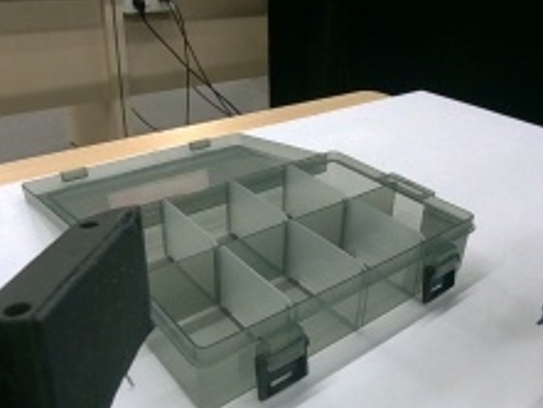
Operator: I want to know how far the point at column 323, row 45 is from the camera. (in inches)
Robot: 44.1 in
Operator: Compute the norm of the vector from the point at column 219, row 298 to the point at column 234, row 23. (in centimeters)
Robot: 109.1 cm
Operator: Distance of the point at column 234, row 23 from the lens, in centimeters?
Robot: 127.6 cm
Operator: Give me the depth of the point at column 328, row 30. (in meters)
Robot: 1.095 m
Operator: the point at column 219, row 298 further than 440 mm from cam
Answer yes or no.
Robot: No
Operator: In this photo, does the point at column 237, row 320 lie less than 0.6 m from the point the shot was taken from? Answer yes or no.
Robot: Yes
